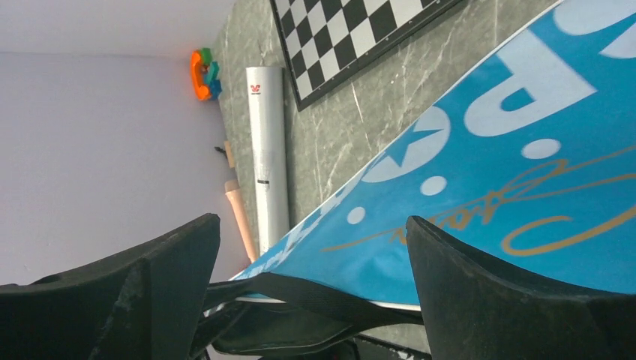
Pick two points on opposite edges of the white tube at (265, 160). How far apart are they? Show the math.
Physical size ≈ 6.0 cm
Opposite edges: (254, 161), (286, 159)
Apparent size = √((286 − 254)² + (161 − 159)²) = 32 px
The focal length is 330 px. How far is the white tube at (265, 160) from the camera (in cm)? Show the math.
Distance = focal length × physical size ÷ apparent size = 330 × 6.0 ÷ 32 = 61.9 cm
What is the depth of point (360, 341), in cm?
56.0
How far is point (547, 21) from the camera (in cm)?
26.3
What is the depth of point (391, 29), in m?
0.372
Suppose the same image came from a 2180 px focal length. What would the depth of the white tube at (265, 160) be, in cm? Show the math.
Distance = focal length × physical size ÷ apparent size = 2180 × 6.0 ÷ 32 = 408.8 cm
